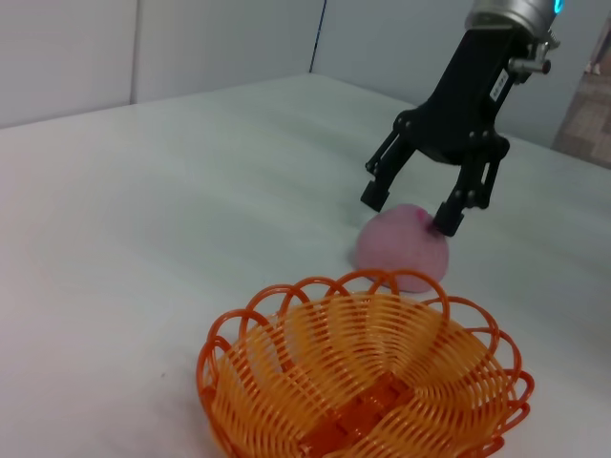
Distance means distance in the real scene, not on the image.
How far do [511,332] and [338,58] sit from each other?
0.593 metres

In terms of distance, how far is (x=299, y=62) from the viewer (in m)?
0.832

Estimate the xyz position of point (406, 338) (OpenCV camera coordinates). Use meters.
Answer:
(0.057, 0.057, 0.308)

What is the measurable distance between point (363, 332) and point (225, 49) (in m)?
0.474

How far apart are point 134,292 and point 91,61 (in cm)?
28.9

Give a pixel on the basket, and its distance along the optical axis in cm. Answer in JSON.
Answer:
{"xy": [363, 383], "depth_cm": 28.6}

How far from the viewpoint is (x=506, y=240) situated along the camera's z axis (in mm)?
484

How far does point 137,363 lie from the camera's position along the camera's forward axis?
27.8 centimetres

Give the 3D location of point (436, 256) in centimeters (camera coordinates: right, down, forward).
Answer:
(8.6, 1.5, 36.5)

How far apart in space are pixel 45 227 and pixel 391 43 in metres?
0.593

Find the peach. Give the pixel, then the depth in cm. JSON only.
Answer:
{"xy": [396, 252], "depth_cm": 36.1}

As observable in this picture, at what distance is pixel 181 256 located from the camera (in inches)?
14.42

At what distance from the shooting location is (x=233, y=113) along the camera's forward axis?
638 millimetres

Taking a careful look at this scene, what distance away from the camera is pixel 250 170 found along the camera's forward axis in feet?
1.667

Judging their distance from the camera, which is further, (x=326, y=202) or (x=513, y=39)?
(x=326, y=202)

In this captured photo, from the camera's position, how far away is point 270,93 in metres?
0.743

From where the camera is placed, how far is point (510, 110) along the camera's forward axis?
2.547ft

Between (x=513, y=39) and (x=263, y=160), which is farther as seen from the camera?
(x=263, y=160)

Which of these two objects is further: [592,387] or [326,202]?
[326,202]
